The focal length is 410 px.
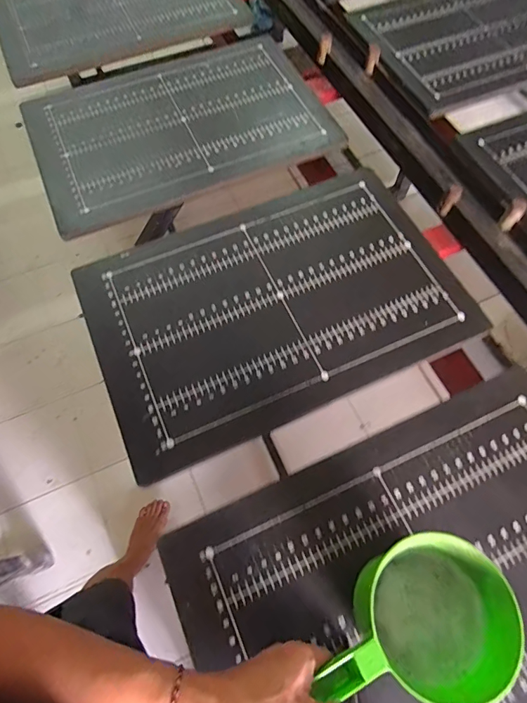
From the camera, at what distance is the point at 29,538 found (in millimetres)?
1417

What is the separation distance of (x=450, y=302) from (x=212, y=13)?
0.976 m

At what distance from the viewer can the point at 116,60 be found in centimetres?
107.5

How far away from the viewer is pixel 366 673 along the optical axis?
1.199ft

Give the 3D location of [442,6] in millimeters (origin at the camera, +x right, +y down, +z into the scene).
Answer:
(466, -899, 1080)

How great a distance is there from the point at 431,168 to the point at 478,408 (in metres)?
0.504

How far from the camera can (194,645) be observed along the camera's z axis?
49.6cm

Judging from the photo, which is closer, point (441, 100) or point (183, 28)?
point (441, 100)

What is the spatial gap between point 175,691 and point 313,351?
45.2 centimetres

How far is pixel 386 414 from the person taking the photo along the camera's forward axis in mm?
623

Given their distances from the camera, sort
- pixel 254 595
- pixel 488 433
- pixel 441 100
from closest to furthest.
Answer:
pixel 254 595 < pixel 488 433 < pixel 441 100

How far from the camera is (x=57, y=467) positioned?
1501mm

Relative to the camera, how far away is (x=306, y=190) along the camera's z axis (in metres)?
0.812

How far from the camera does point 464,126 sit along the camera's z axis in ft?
3.020

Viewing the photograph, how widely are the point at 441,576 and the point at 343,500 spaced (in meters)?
0.147

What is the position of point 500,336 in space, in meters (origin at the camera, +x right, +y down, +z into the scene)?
(0.991, -0.063, 1.732)

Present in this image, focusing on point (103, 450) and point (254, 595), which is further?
point (103, 450)

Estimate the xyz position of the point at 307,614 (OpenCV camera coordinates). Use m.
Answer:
(0.055, 0.329, 0.518)

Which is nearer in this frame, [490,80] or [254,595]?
[254,595]

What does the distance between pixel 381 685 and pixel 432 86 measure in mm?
1120

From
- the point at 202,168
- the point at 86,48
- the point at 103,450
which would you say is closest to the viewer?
the point at 202,168

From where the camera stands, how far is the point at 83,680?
304 millimetres

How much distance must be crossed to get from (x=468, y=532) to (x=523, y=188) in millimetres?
657
